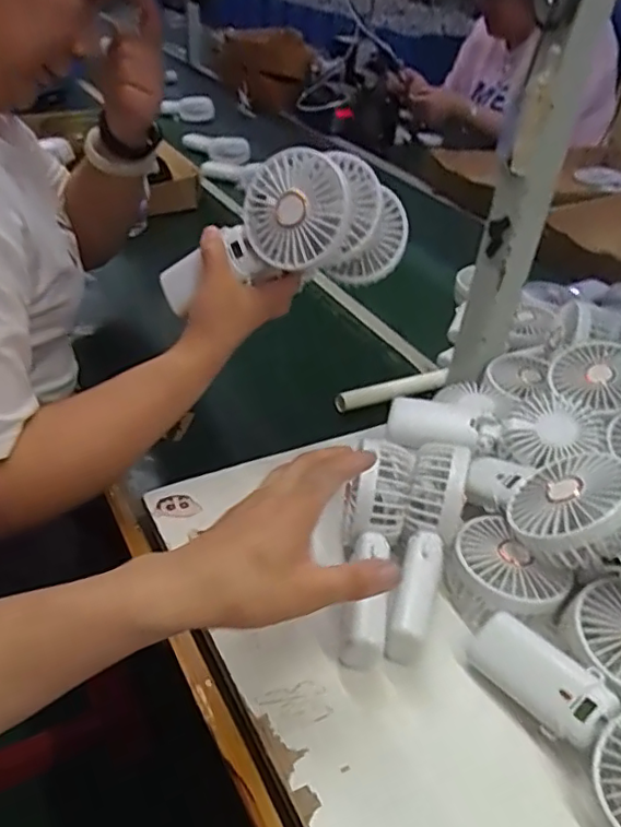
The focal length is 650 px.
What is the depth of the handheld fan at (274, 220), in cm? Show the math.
Opposite edges: (325, 154), (178, 316)
Actual size ≈ 17.8 cm
Size in the image = √((325 − 178)² + (316 − 154)²) = 219 px
Distance from the camera = focal length × actual size ÷ size in the image = 650 × 17.8 ÷ 219 = 52.8 cm
